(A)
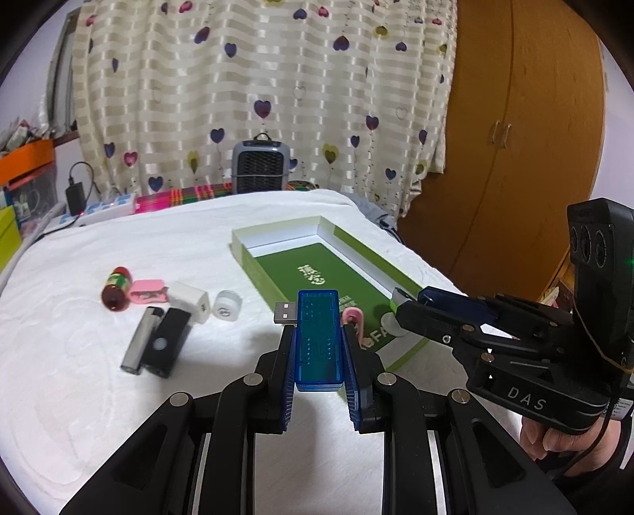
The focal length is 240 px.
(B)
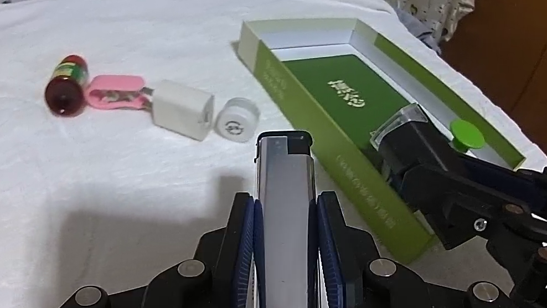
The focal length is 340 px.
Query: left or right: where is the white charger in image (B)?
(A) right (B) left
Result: B
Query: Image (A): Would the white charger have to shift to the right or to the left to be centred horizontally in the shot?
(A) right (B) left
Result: A
